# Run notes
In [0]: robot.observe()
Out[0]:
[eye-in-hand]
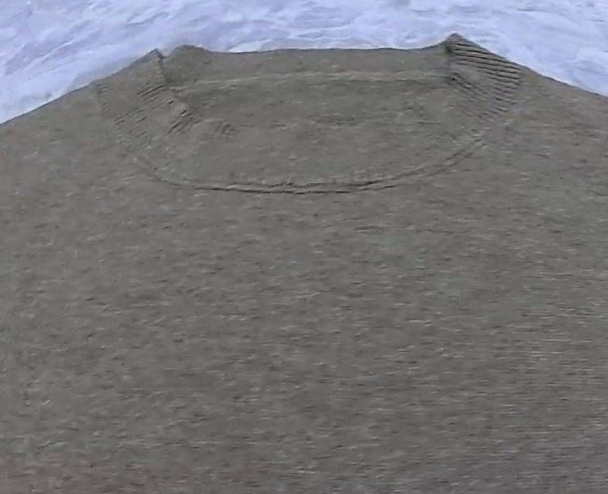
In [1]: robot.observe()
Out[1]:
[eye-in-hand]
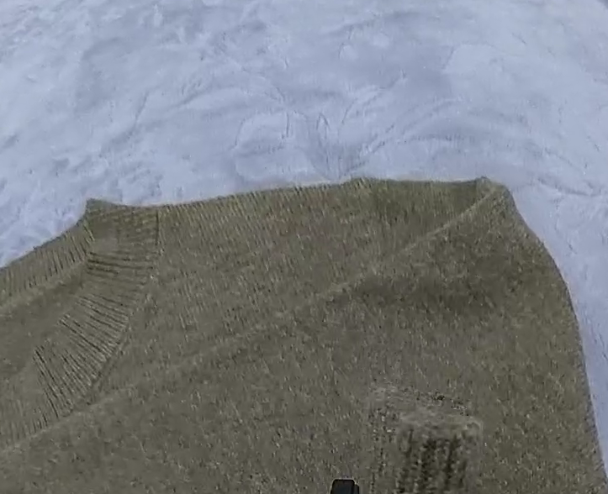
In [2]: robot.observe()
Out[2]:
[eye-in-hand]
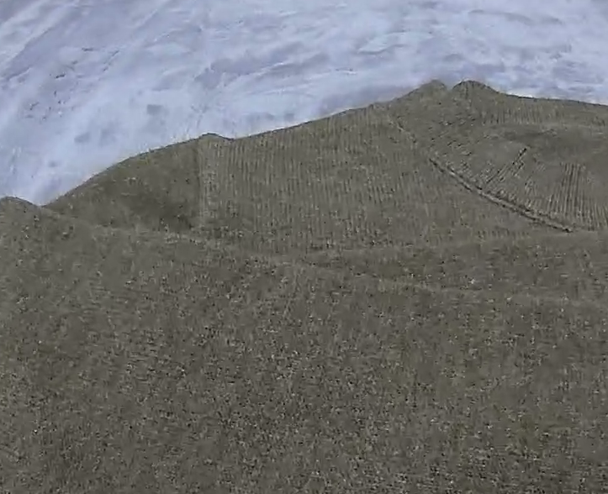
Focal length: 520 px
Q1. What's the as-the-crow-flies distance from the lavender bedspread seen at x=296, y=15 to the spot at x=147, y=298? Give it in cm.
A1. 21.3

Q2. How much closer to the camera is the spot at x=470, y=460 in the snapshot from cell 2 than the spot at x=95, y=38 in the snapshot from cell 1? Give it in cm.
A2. 20.0

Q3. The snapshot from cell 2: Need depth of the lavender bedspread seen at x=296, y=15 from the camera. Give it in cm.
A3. 28.1

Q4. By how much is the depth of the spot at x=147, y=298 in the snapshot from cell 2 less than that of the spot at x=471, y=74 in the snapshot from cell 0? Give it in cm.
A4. 7.2

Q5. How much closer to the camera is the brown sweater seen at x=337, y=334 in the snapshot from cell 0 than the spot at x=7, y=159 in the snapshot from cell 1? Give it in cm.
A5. 10.2

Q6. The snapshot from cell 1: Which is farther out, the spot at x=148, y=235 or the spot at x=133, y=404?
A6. spot at x=148, y=235

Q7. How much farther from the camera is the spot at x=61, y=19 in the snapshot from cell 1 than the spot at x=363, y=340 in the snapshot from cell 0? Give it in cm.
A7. 19.1

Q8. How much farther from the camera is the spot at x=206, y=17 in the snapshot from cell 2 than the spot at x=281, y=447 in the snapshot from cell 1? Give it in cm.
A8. 16.2

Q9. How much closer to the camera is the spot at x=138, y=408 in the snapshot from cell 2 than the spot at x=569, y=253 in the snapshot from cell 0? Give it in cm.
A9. 4.0

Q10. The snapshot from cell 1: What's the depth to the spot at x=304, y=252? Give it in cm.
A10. 17.4

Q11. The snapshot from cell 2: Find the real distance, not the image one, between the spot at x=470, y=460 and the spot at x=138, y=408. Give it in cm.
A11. 7.4

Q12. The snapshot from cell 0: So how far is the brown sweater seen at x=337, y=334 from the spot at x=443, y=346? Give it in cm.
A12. 3.0

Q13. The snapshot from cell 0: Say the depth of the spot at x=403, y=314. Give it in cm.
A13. 14.5

